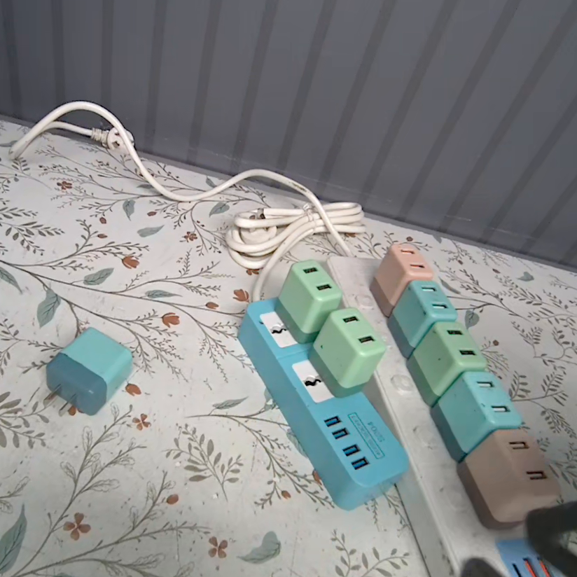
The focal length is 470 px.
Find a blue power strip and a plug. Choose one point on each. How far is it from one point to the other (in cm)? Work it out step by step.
Blue power strip: pixel (347, 452), depth ≈ 31.1 cm
Plug: pixel (89, 370), depth ≈ 31.5 cm
Offset in the image plane ≈ 17.8 cm
Depth offset = 31.5 − 31.1 = 0.4 cm
Total distance = √(offset in the image plane² + depth offset²) = √(17.8² + 0.4²) = 17.8 cm
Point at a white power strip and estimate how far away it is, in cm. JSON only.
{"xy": [402, 407], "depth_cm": 34.5}
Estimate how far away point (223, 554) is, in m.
0.28
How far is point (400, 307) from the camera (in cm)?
38.2
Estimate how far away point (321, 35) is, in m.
0.50
